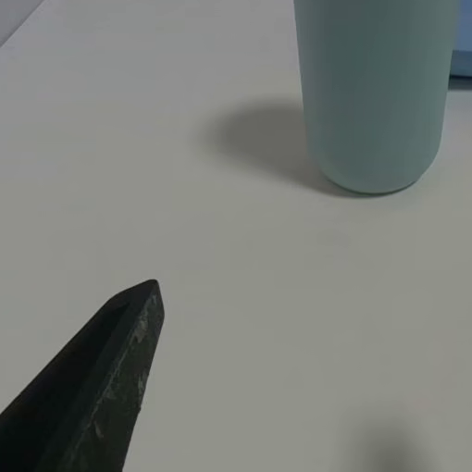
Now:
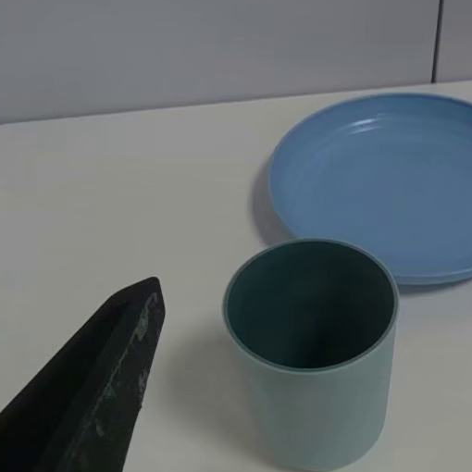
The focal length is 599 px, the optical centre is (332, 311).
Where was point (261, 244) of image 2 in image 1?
hidden
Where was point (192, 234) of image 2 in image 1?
[253, 50]
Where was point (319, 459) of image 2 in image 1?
[365, 171]
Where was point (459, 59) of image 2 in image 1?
out of view
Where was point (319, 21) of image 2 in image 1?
out of view
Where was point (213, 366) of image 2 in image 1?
[262, 130]
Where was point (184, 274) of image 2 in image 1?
[241, 74]
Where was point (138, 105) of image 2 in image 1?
out of view
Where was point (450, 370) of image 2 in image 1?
out of view
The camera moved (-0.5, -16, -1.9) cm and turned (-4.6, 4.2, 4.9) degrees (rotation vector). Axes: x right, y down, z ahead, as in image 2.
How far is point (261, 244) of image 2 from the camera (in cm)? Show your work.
Same point in image 1: hidden, so can't triangulate
Depth ≈ 41.6 cm
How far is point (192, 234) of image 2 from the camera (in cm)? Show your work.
Same point in image 1: (253, 50)
Lens distortion: small
Corrected for the turn = (253, 50) rotated by (4.6, -4.2, -4.9) degrees = (178, -3)
Parallax in y = -3 - 234 = -237 px
Pixels from centre = -3 - 311 = -314 px
Depth = (focal length × move down - pixels from centre × move ahead) / parallax = (599 × (-16) - (-314) × (-1.9)) / (-237) = (-9584 - 596.6) / (-237) = -10180.6 / (-237) = 43.0 cm
